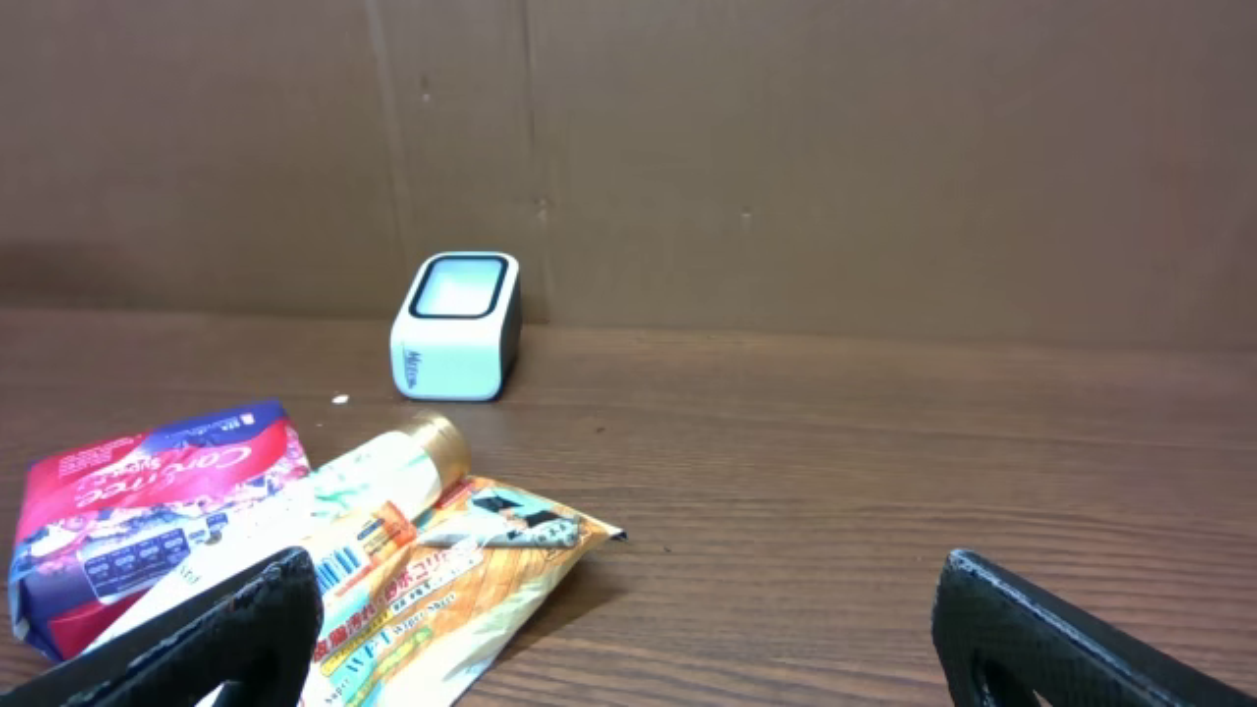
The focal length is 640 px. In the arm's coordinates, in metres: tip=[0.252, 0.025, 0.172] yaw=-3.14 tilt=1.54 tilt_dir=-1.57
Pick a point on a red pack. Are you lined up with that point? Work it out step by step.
Red pack: at (132, 497)
Going straight down, the gripper lands: below the picture
Offset right in the picture ≈ -0.249 m
Offset up in the picture ≈ 0.178 m
Picture right, in the arm's axes = (cos(yaw), sin(yaw)) = (cos(-3.14), sin(-3.14)) = (-1.000, -0.002)
Picture up, in the arm's axes = (-sin(yaw), cos(yaw)) = (0.002, -1.000)
Move = offset right × picture right + offset up × picture up = -0.249 × (-1.000, -0.002) + 0.178 × (0.002, -1.000) = (0.249, -0.178) m
New position = tip + move = (0.252, 0.025) + (0.249, -0.178) = (0.501, -0.153) m
Distance to move = √(0.249² + (-0.178)²) = 0.306 m
Lined up (within 0.02 m)? 0.306 ≥ 0.02, so no
